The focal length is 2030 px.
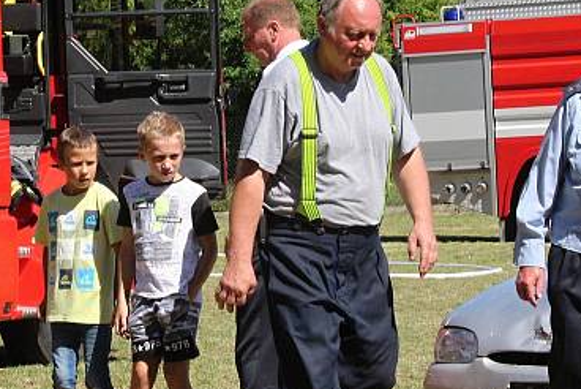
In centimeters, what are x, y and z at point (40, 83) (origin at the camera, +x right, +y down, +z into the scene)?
(-169, -75, 1369)

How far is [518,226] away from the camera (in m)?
7.73

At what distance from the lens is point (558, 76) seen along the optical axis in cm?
2465

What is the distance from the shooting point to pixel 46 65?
45.1 ft

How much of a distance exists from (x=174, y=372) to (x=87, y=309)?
0.51m

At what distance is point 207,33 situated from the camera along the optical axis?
13598 millimetres

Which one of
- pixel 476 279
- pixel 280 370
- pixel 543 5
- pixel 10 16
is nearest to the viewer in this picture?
pixel 280 370

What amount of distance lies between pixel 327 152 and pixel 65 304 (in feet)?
7.48

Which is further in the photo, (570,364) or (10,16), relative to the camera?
(10,16)

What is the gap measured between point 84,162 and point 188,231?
710 millimetres

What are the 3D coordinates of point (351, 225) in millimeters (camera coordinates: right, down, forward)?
(201, 102, 6759)

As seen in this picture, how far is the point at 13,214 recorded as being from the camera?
1237 cm

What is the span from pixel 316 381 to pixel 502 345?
6.70 ft

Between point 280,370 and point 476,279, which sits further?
point 476,279

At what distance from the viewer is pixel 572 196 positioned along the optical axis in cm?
761

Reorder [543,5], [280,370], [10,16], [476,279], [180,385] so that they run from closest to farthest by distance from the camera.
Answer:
[280,370], [180,385], [10,16], [476,279], [543,5]

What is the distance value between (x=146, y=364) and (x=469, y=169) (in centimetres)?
1646

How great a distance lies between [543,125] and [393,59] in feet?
10.3

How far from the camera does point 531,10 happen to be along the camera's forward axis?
25.1 meters

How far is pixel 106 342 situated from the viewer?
345 inches

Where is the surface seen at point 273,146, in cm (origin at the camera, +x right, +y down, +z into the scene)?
(-5, -16, 671)

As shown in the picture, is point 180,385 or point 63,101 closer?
point 180,385

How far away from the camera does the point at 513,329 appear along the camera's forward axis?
8.53 m
